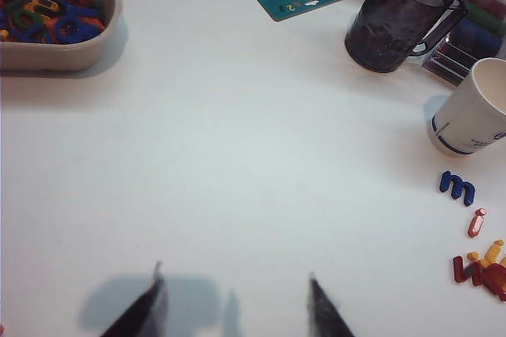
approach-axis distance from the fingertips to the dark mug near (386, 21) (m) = 0.327
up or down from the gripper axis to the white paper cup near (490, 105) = down
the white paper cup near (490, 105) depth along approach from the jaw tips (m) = 0.231
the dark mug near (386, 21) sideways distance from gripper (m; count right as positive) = 0.119
